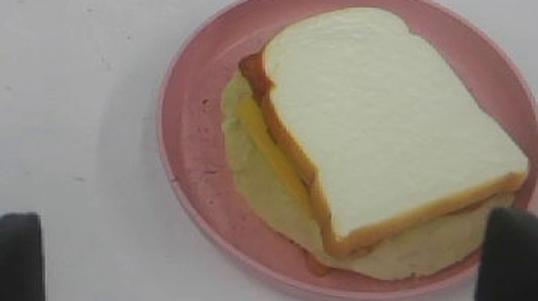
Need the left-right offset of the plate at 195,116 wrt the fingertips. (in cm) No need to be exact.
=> From here, 3 cm left.
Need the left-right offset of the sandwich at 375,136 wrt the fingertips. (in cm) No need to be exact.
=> From here, 6 cm right.
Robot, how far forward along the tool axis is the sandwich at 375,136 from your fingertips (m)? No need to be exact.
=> Around 0.23 m to go.
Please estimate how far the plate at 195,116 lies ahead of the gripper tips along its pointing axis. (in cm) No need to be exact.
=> It's 29 cm.
